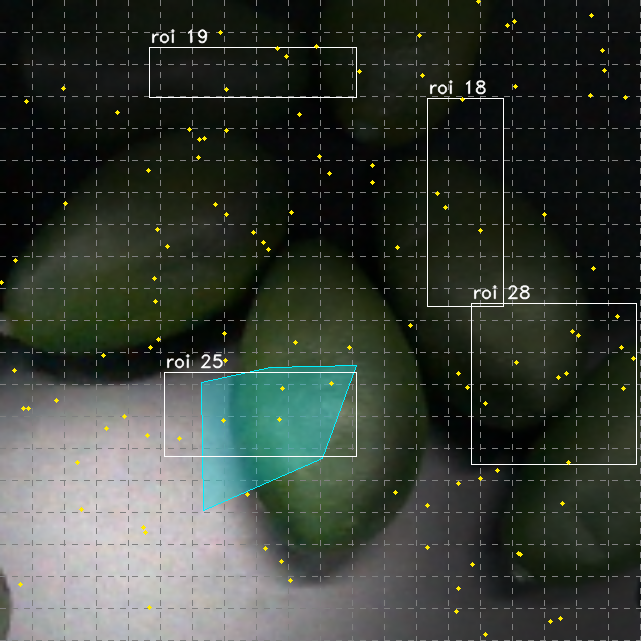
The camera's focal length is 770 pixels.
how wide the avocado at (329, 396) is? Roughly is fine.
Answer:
~5cm.
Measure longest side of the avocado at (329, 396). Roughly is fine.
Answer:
~8cm.
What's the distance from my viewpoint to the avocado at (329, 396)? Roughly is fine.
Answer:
~20cm.
